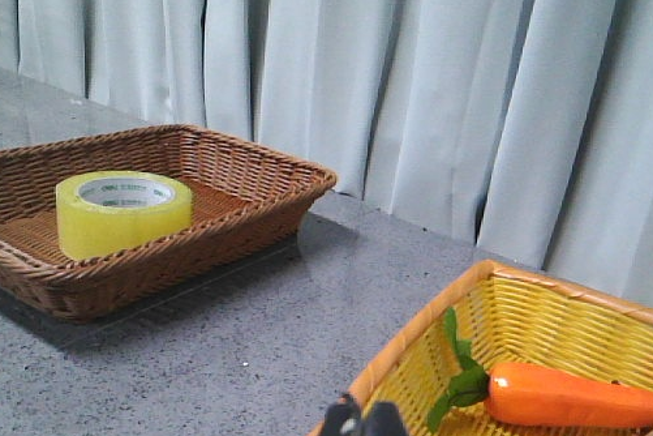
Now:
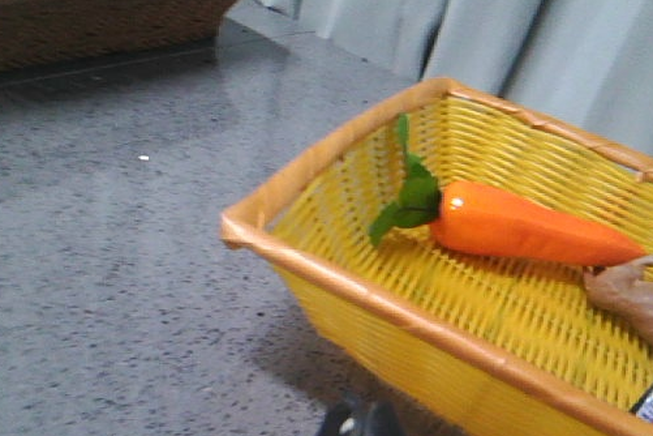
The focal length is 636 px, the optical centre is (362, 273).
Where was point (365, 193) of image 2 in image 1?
[422, 384]
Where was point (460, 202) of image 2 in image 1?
[506, 383]
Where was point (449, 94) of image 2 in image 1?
[492, 275]
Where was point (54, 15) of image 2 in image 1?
[174, 257]
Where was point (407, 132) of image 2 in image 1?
[455, 322]
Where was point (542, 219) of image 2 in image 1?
[583, 391]
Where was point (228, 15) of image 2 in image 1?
[306, 211]
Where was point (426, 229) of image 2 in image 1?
[481, 405]
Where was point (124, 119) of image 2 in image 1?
[228, 329]
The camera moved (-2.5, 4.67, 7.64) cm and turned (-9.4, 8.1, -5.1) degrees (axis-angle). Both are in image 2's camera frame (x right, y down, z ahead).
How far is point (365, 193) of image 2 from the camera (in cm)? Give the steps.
Same point in image 1: (422, 384)
Lens distortion: small
With the camera's turn undone = (422, 384) rotated by (9.4, -8.1, 5.1) degrees = (326, 279)
Disparity in y = 279 - 193 = 86 px
Pixels from centre = 279 - 273 = 6 px
Depth = (focal length * move down - pixels from centre * move ahead) / disparity = (636 * 4.67 - 6 * 7.64) / 86 = (2970.12 - 45.84) / 86 = 2924.28 / 86 = 34.0 cm
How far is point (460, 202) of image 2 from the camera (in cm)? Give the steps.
Same point in image 1: (506, 383)
Lens distortion: small
With the camera's turn undone = (506, 383) rotated by (9.4, -8.1, 5.1) degrees = (407, 284)
Disparity in y = 284 - 202 = 82 px
Pixels from centre = 284 - 273 = 11 px
Depth = (focal length * move down - pixels from centre * move ahead) / disparity = (636 * 4.67 - 11 * 7.64) / 82 = (2970.12 - 84.04) / 82 = 2886.08 / 82 = 35.2 cm
